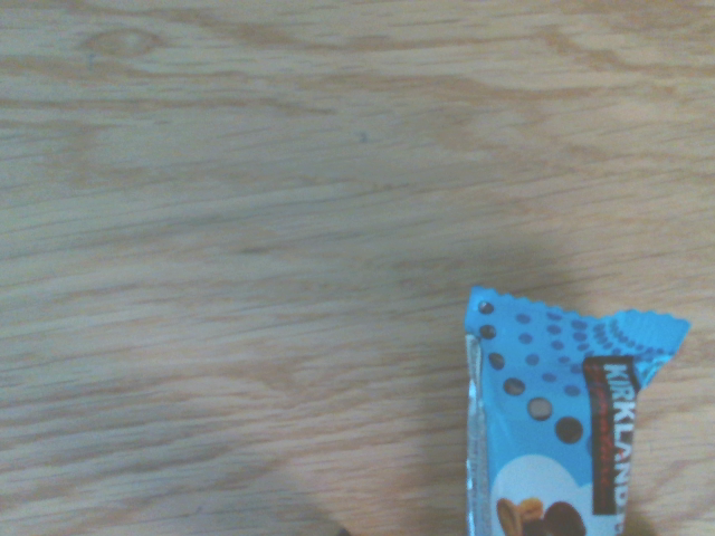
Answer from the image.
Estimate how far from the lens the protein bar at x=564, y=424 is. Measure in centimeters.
12.6 centimeters

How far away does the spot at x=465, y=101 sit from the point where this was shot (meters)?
0.143 meters

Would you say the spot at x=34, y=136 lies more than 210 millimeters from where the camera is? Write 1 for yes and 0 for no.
0

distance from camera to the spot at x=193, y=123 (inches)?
5.6 inches

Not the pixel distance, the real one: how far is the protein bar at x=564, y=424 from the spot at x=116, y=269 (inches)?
3.7 inches

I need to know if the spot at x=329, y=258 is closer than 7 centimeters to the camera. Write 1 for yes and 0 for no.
0

